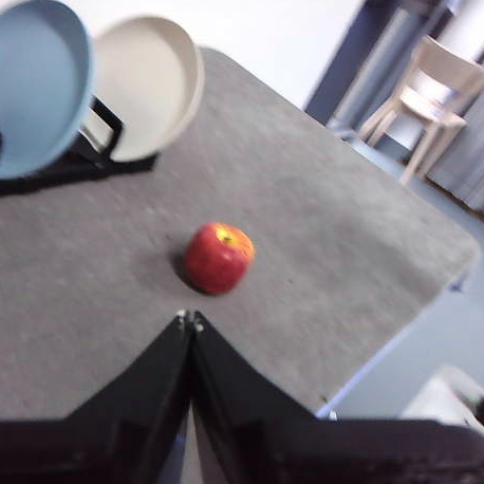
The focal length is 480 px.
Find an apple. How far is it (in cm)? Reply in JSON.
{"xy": [220, 252], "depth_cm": 49.1}
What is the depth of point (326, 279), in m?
0.630
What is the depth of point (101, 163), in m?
0.599
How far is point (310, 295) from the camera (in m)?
0.592
